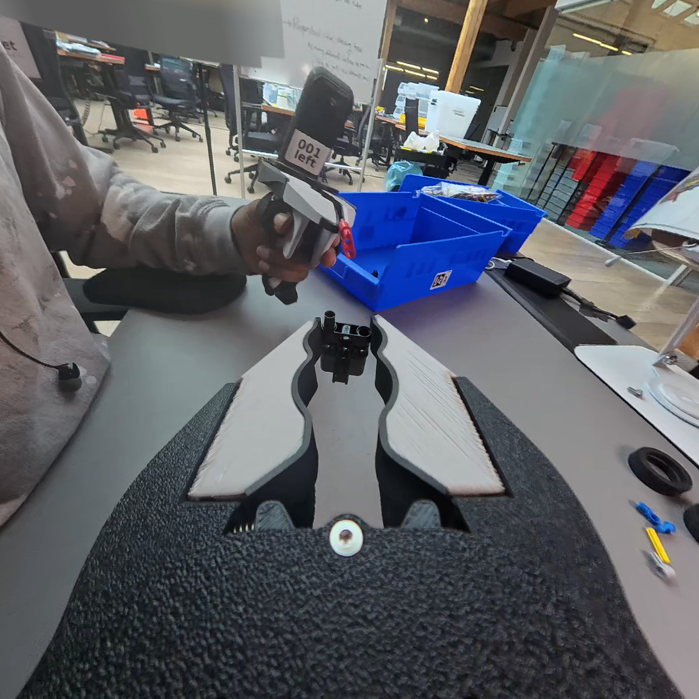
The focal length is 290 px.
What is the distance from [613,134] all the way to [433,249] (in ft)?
17.014

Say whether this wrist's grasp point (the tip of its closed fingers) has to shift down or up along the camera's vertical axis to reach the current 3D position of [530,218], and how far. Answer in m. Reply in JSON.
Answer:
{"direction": "up", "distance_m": 0.284}

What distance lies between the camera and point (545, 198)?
4.701m

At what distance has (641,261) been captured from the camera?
11.639ft

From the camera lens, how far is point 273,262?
0.988 ft

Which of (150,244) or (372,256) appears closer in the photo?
(150,244)

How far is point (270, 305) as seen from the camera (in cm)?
39.1

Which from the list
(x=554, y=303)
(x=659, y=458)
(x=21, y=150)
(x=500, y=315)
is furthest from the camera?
(x=554, y=303)

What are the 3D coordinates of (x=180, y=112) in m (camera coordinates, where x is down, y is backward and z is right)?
(-3.532, -4.374, -2.522)

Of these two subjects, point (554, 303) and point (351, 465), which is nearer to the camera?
point (351, 465)

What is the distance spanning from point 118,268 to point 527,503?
455 mm

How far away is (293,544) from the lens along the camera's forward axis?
51 millimetres

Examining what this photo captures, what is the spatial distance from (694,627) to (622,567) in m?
0.041

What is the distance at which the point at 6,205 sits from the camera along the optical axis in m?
0.193

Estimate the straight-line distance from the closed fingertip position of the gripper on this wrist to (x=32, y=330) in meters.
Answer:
0.221

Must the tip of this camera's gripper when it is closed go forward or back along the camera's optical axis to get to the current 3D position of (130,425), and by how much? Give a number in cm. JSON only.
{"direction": "forward", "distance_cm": 8.0}

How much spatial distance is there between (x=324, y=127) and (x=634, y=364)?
50.7 cm

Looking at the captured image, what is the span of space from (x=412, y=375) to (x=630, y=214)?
5.402m

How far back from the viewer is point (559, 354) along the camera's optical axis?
414mm

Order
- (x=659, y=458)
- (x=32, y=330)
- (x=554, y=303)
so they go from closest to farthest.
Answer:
(x=32, y=330), (x=659, y=458), (x=554, y=303)

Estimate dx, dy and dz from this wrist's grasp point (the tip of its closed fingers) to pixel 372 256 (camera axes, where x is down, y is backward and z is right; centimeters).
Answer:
(-16.4, -41.1, 4.5)

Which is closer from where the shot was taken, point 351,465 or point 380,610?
point 380,610

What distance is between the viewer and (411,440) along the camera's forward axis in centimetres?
7.4

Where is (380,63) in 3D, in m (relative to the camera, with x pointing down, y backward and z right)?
(-1.916, -1.968, 0.211)

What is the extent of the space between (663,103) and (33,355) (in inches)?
211.11

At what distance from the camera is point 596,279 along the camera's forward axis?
9.118 feet

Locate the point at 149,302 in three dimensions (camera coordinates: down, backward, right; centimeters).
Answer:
(-5.4, -33.7, -23.0)
